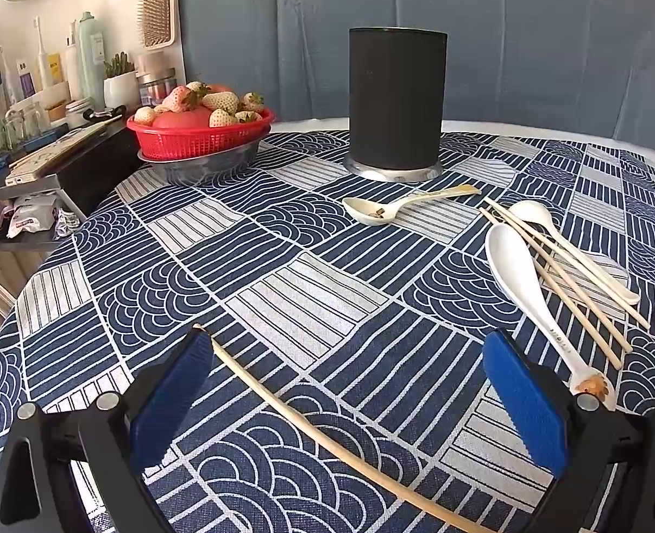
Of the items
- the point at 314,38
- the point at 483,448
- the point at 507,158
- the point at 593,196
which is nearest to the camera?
the point at 483,448

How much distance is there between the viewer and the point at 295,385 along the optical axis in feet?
0.51

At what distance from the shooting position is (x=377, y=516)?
0.335ft

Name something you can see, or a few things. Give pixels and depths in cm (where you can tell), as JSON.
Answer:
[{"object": "cluttered shelf", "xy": [27, 166]}, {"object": "hairbrush", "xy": [157, 8], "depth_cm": 39.5}]

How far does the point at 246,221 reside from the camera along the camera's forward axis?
27.8cm

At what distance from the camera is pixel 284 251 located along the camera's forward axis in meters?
0.24

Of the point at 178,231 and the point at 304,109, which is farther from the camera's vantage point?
the point at 304,109

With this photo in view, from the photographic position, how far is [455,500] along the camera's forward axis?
103 millimetres

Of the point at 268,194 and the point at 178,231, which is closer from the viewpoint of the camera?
the point at 178,231

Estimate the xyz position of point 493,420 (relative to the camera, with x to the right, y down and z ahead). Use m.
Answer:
(0.075, 0.073, 0.129)

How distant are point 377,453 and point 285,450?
0.04 m

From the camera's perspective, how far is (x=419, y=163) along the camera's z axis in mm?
332

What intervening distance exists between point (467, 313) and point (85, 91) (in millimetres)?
703

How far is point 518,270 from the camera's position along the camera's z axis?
19.1 centimetres

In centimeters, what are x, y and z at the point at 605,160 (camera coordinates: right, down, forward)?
(49.3, -17.7, 41.8)

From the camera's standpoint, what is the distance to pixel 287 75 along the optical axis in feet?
1.65

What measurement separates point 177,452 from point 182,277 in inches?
5.11

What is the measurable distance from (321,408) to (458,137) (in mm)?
452
